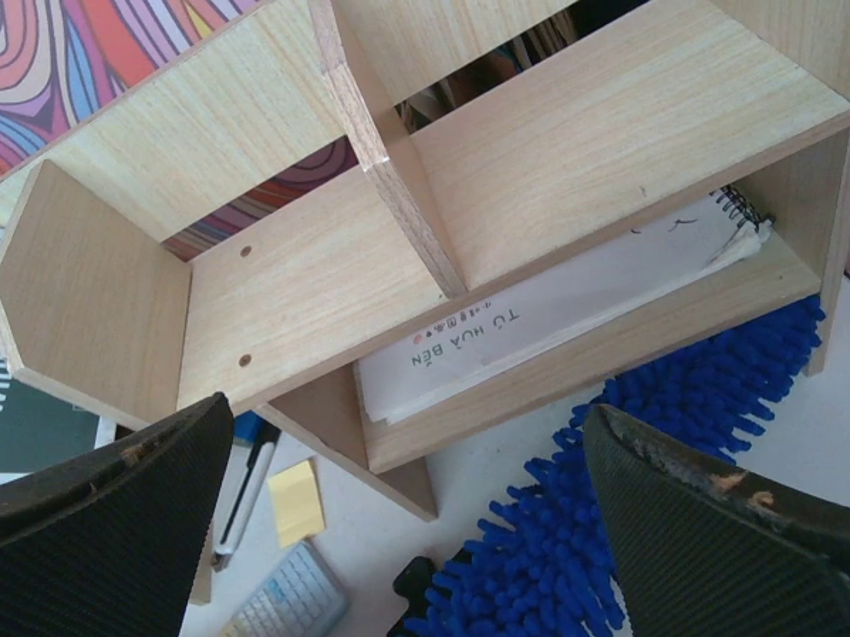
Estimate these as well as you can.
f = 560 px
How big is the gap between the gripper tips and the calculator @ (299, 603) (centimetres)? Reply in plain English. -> I estimate 41.3 centimeters.
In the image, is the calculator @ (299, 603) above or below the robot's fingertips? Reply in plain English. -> The calculator @ (299, 603) appears below the robot's fingertips in the image.
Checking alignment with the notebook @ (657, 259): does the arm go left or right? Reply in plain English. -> The answer is right.
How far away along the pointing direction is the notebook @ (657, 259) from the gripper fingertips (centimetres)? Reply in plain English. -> 19.7 centimeters or so.
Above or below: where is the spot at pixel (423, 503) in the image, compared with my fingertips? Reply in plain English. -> The spot at pixel (423, 503) appears below the fingertips in the image.
